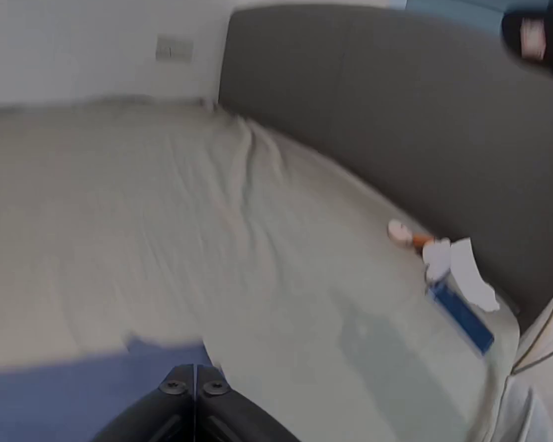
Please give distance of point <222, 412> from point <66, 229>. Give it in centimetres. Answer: 34.6 cm
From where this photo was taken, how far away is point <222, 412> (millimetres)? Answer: 67 mm
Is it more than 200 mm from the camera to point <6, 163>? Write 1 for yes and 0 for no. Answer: 1
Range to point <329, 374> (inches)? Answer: 10.2 in
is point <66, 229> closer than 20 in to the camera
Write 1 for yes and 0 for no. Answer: 1
